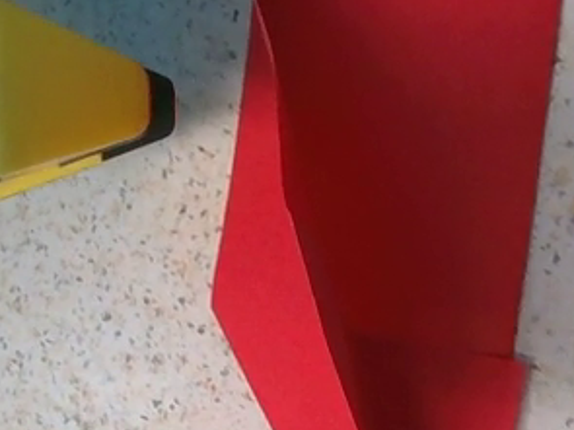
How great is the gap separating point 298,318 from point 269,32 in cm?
8.1

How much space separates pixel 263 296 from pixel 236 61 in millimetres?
72

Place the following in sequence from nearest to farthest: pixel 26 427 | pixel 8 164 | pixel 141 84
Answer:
1. pixel 8 164
2. pixel 141 84
3. pixel 26 427

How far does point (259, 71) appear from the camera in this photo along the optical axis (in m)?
0.229

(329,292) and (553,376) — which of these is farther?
(329,292)

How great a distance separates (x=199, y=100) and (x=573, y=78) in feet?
0.388

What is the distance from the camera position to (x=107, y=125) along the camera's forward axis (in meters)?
0.168

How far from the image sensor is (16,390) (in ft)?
0.953

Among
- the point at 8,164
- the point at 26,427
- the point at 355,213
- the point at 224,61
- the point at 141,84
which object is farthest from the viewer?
the point at 26,427

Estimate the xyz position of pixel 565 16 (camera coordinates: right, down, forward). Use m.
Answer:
(0.062, -0.044, 0.171)

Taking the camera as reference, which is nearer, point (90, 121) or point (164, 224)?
point (90, 121)

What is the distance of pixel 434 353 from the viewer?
6.98 inches

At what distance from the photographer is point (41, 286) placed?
0.287 m

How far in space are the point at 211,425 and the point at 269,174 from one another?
0.248 ft

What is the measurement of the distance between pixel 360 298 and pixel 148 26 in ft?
0.417

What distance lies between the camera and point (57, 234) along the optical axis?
0.933 feet

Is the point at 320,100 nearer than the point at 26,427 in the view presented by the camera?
Yes

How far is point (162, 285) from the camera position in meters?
0.245

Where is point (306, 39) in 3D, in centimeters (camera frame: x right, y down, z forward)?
(0.6, -4.7, 21.5)

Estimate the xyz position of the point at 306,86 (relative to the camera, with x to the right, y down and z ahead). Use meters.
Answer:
(0.006, -0.034, 0.213)

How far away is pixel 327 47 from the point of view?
0.210m

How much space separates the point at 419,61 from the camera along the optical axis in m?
0.192

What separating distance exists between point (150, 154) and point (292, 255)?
0.071 m
